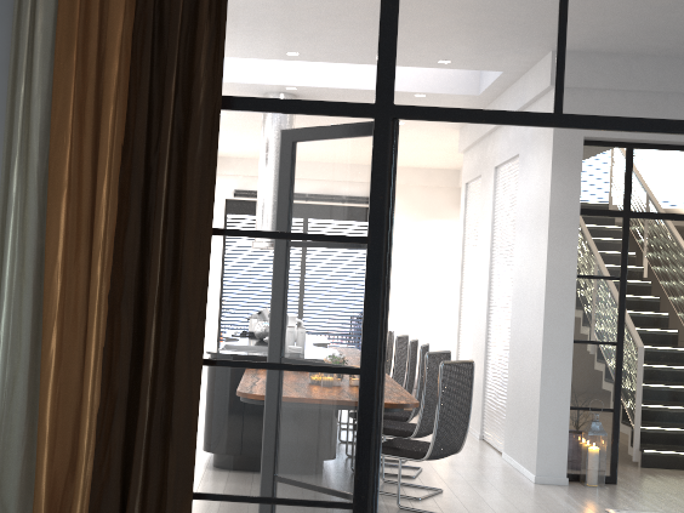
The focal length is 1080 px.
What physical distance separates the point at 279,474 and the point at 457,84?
168 cm

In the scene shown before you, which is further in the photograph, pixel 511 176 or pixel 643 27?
pixel 511 176

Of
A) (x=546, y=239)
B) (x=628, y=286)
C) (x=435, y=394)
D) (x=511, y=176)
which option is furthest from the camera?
(x=628, y=286)

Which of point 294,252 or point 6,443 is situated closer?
point 6,443

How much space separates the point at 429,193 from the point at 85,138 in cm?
1323

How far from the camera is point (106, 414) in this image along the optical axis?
3854mm

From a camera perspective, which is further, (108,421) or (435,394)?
(435,394)

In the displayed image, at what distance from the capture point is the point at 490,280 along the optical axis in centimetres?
1082

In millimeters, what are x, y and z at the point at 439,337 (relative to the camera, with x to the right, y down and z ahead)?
(1500, 1258, 16840)

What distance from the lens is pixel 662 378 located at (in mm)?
10883

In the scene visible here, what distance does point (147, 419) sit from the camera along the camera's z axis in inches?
149

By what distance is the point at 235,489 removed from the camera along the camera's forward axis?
418 cm

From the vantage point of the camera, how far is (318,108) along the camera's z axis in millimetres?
4225

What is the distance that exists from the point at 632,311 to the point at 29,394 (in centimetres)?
896

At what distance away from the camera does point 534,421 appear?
8.59m

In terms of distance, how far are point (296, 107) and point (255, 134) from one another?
0.19 meters

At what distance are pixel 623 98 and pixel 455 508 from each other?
12.2ft

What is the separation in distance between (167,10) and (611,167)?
556cm

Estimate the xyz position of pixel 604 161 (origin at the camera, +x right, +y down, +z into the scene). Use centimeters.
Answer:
(207, -75, 873)

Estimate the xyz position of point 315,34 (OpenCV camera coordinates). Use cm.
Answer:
(-10, -88, 425)

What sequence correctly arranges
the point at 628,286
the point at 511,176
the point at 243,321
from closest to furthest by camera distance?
the point at 243,321 → the point at 511,176 → the point at 628,286

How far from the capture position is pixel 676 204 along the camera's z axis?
876 centimetres

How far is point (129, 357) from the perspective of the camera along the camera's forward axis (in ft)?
12.6
